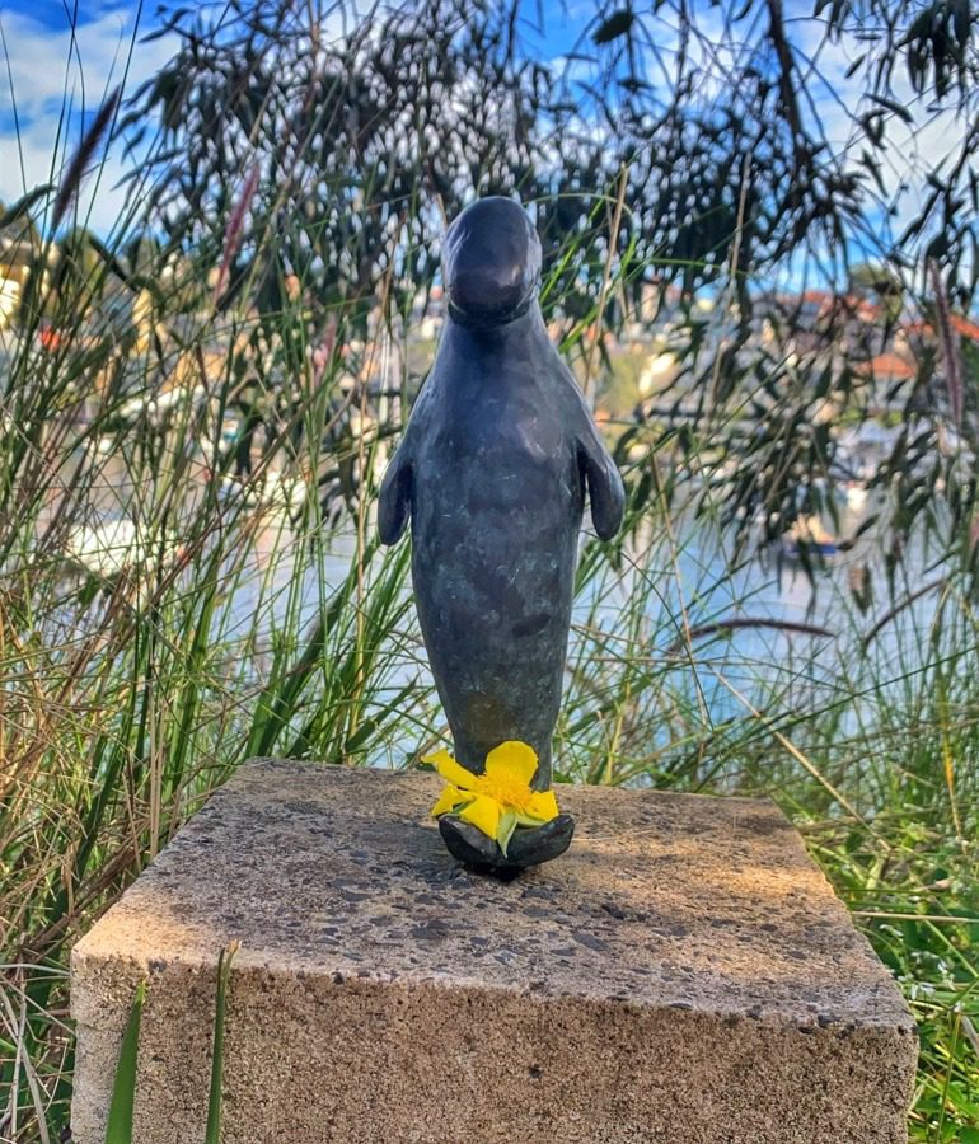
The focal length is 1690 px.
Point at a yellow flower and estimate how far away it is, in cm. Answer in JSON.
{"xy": [495, 792], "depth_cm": 77.6}
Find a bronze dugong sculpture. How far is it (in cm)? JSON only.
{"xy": [500, 512], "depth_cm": 76.3}
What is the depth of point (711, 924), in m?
0.75
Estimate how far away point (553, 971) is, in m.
0.69
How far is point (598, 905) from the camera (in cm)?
76.3
